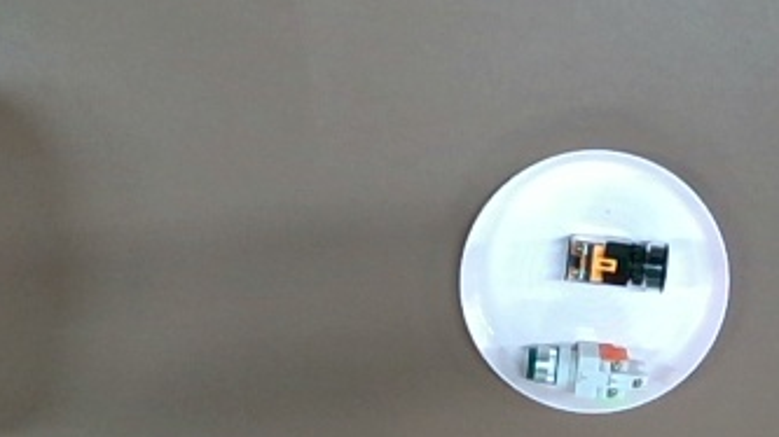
Input: I need the width of the plate at (611, 195). Roughly is fine.
Output: ~19 cm
Input: What's the range from the camera to the plate at (611, 195)? Roughly is fine.
Output: ~63 cm
